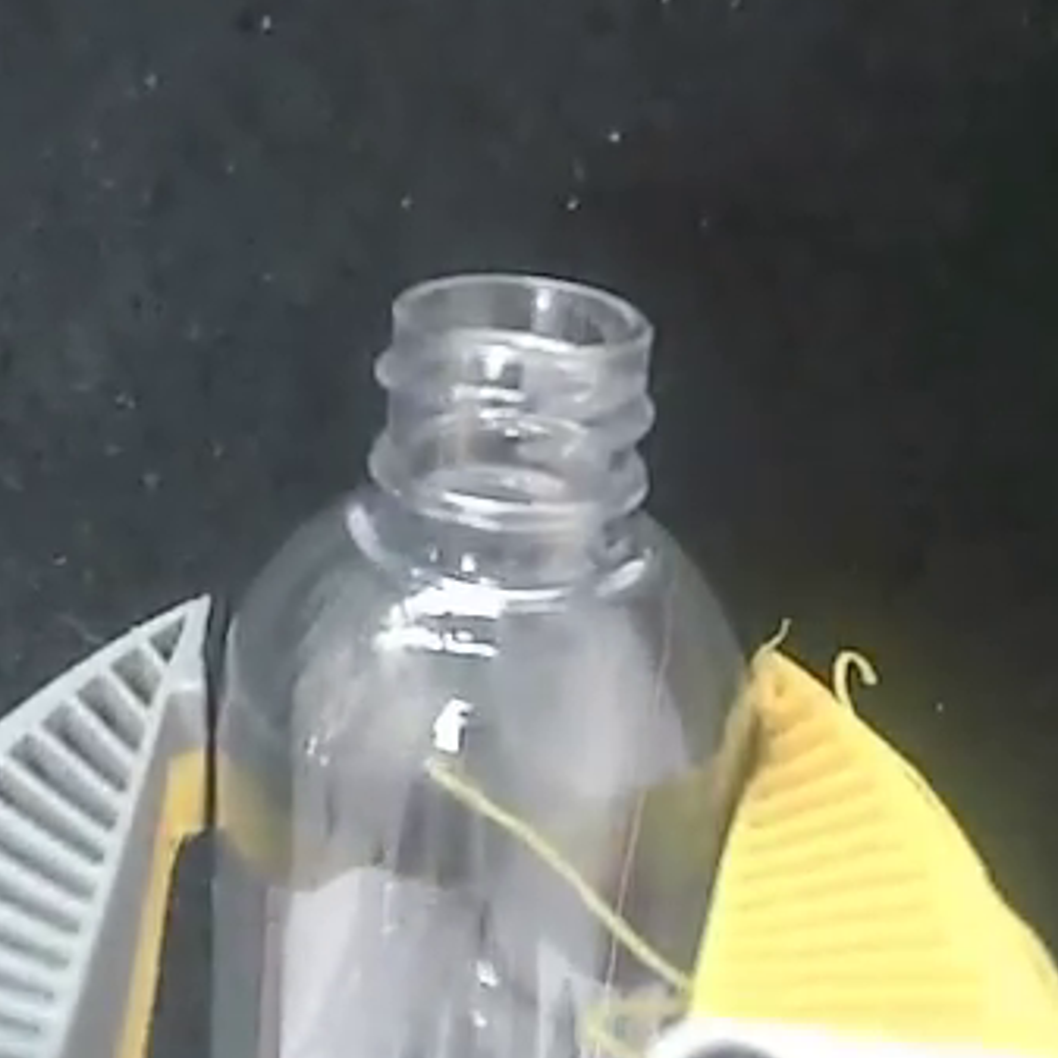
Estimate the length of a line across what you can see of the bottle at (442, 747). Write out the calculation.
Real span ~ 4.1 cm
Endpoints: (215, 746), (748, 749)
Span in the image = sqrt((748 - 215)**2 + (749 - 746)**2) = 533 px
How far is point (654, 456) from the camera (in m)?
0.135
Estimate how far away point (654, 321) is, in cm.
13.1
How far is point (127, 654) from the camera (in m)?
0.118
